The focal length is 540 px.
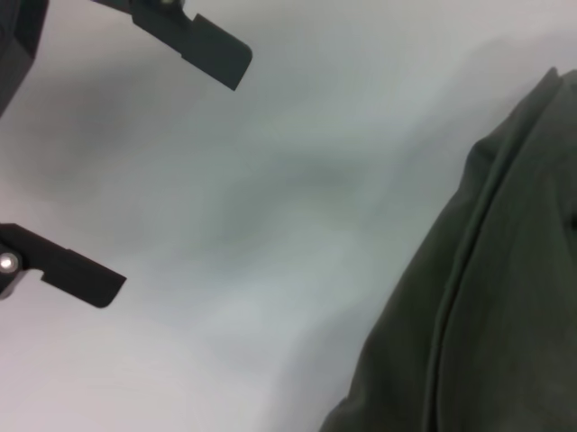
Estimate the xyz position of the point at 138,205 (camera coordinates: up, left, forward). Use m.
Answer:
(0.005, 0.068, 0.238)

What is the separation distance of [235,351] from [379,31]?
15.7 centimetres

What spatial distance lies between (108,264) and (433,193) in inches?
5.70

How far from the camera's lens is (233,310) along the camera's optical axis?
9.25 inches

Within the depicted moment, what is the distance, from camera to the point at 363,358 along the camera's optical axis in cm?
23.4

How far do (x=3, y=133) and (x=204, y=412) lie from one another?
0.486 feet

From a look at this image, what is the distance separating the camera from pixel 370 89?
0.249 m

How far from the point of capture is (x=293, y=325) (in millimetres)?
235

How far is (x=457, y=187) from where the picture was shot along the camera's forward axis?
245 mm

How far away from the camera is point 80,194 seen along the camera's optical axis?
0.781ft

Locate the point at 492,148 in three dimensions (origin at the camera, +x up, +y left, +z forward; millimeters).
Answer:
(31, -88, 246)

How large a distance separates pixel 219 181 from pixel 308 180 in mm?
39

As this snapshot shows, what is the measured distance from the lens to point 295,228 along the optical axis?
0.240 metres

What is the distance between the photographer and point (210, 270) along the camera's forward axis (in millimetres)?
237

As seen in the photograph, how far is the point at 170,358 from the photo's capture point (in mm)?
231

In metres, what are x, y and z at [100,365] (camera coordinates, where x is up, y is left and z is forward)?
(-0.062, 0.080, 0.229)

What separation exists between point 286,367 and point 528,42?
0.603 ft

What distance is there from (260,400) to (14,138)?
15.5 centimetres
